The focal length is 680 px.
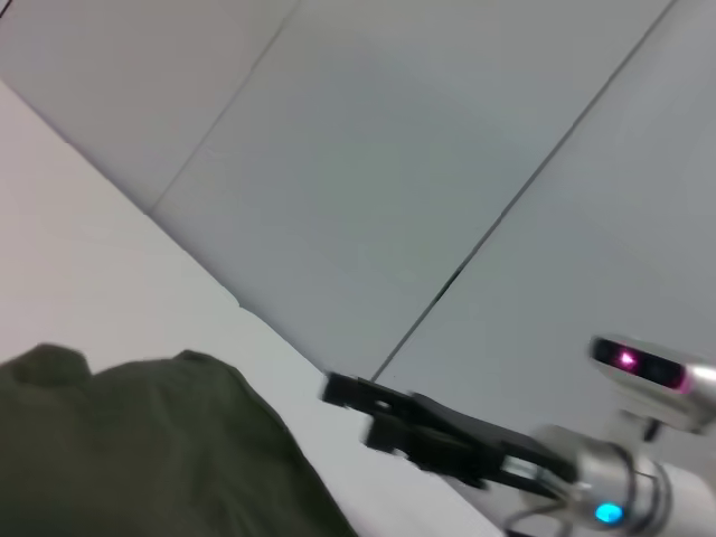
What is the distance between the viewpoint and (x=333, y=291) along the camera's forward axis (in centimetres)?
84.3

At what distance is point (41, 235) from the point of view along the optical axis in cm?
62.9

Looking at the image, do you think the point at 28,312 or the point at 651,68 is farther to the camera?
the point at 651,68

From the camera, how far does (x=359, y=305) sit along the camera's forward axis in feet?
2.73

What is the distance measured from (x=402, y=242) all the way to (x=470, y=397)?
19.9 centimetres

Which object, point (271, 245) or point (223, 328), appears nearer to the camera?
point (223, 328)

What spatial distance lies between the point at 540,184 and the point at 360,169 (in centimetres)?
21.5

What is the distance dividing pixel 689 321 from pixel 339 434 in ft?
1.26

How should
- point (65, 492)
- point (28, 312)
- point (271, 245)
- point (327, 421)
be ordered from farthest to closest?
point (271, 245), point (327, 421), point (28, 312), point (65, 492)

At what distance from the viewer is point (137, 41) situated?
95.1 centimetres

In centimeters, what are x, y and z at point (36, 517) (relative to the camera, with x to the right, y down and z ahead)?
(-14.9, 11.6, 32.6)

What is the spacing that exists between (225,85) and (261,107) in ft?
0.20

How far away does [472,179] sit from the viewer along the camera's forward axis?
80.0 cm

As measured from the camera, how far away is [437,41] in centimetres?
82.3

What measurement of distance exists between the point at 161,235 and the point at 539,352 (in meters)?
0.49

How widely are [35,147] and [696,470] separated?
0.84 meters

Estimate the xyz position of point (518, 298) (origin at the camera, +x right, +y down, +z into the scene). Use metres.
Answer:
(0.191, 0.028, 0.775)

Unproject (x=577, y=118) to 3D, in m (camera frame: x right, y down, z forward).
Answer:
(0.254, -0.174, 0.767)

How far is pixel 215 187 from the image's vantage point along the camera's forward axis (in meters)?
0.90

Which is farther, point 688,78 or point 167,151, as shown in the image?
point 167,151

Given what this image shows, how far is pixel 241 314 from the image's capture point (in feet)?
2.68

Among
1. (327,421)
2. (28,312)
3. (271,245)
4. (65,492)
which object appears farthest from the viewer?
(271,245)

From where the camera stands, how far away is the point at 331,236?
33.42 inches
